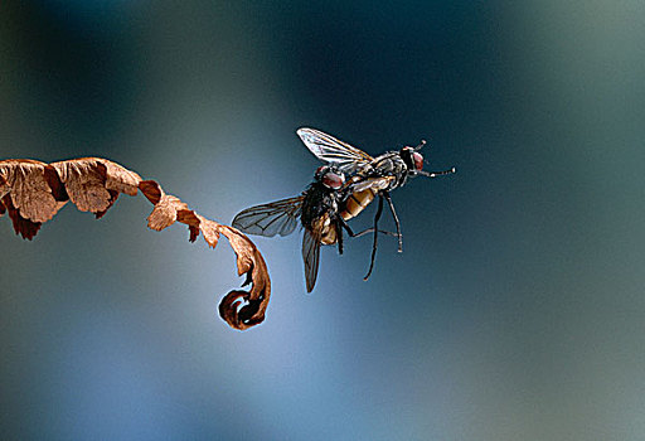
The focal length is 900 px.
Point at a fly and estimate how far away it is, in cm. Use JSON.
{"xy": [368, 177], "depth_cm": 6.3}
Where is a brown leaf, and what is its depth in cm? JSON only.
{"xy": [253, 276], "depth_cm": 5.6}
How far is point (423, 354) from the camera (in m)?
0.081
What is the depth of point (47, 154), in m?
0.072
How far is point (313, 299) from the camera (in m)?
0.077
